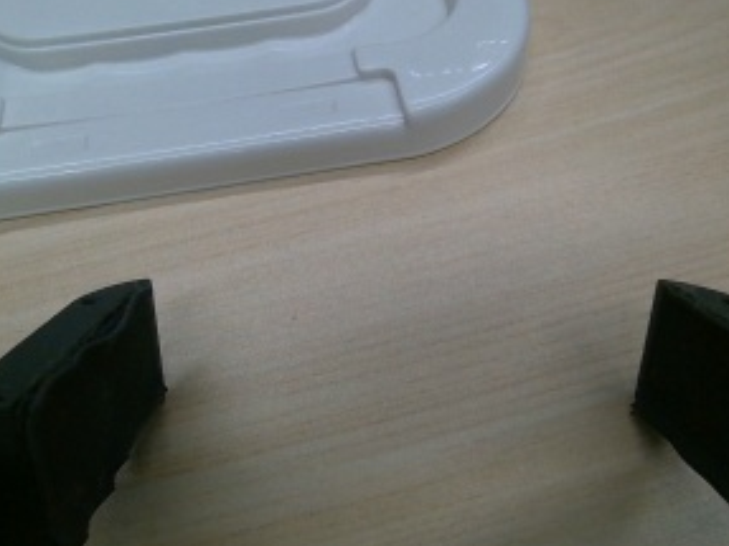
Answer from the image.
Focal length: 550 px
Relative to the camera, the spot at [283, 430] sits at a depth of 10.0cm.
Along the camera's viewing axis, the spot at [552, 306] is 11.2cm out.
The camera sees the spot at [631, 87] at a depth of 14.0cm.
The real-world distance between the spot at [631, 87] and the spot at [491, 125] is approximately 3.9cm.
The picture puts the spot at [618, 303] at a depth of 11.2cm.
